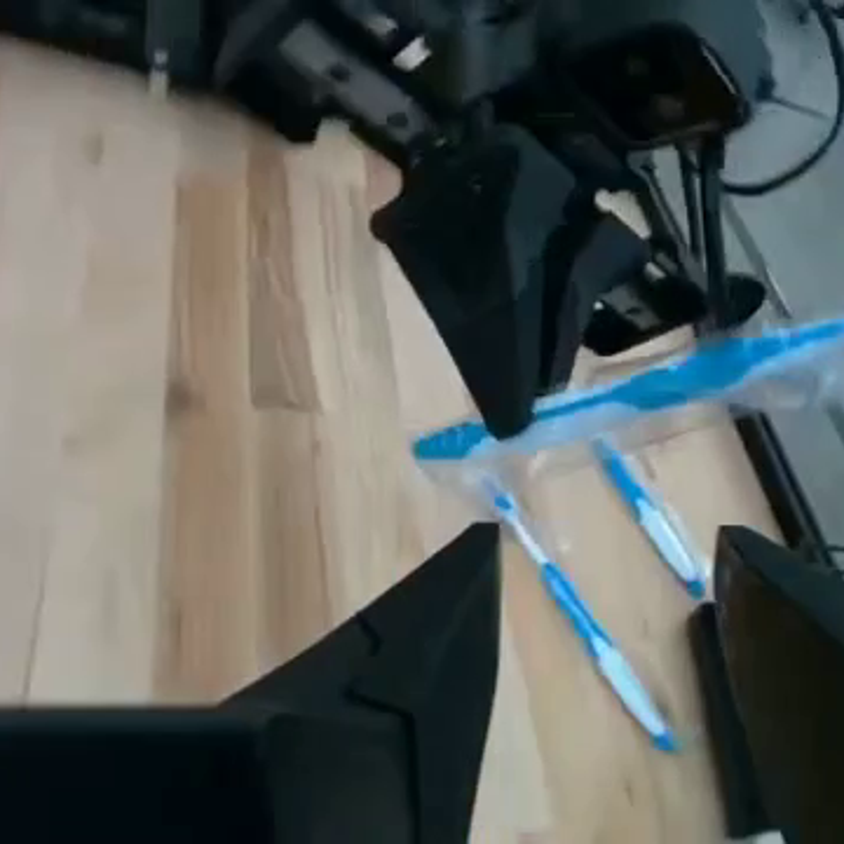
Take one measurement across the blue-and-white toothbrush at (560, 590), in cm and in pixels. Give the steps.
Real size ≈ 17.9 cm
Edges: (485, 481), (671, 751)
Apparent size = sqrt((671 - 485)^2 + (751 - 481)^2) = 328 px
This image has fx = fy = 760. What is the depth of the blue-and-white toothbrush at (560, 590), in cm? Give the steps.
Distance from the camera = focal length * real size / apparent size = 760 * 17.9 / 328 = 41.5 cm
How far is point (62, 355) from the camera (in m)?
0.389
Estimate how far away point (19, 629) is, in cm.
31.2
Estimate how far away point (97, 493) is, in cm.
35.7
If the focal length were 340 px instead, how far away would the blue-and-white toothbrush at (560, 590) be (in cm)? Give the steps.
Distance from the camera = focal length * real size / apparent size = 340 * 17.9 / 328 = 18.6 cm
